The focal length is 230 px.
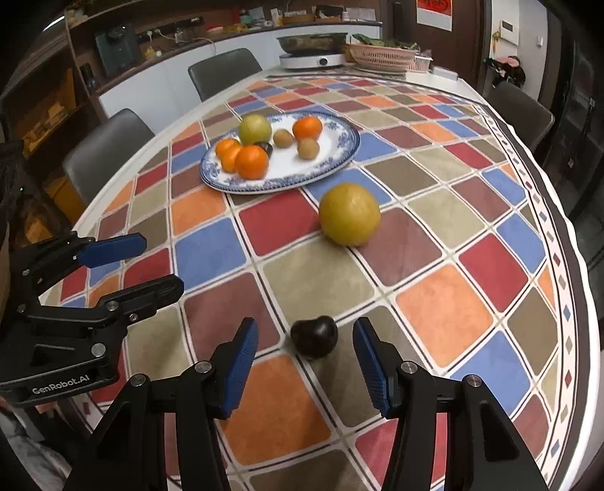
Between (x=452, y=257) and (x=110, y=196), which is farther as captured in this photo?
(x=110, y=196)

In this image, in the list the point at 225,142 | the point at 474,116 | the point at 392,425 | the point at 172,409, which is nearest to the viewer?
the point at 172,409

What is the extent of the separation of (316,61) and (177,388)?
870mm

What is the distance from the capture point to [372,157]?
0.869 ft

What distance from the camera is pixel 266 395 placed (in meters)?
0.136

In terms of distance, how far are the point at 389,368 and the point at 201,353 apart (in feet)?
0.467

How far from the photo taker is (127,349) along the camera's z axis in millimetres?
159

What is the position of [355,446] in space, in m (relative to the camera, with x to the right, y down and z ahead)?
(0.032, 0.118, 0.110)

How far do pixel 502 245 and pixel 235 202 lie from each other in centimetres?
29.2

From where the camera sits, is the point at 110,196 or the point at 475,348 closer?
the point at 475,348

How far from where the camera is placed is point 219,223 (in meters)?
0.228

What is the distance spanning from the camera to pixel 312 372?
0.143 metres

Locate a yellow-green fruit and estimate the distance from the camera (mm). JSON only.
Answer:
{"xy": [349, 214], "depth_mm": 163}

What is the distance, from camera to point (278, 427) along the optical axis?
0.123 metres

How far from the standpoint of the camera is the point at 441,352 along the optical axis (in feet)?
0.449

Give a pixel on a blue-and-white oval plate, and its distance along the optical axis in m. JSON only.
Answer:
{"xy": [332, 166], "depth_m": 0.236}

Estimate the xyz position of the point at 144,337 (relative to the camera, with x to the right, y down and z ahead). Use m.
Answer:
(-0.146, 0.070, 0.166)

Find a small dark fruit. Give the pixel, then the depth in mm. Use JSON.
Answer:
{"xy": [315, 336], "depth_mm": 135}

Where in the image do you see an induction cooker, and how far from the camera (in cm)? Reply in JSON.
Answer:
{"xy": [308, 62], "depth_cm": 57.0}

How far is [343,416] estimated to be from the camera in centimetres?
12.3

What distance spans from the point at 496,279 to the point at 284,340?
193 millimetres

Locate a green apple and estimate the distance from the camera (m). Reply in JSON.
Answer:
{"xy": [255, 129], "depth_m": 0.277}
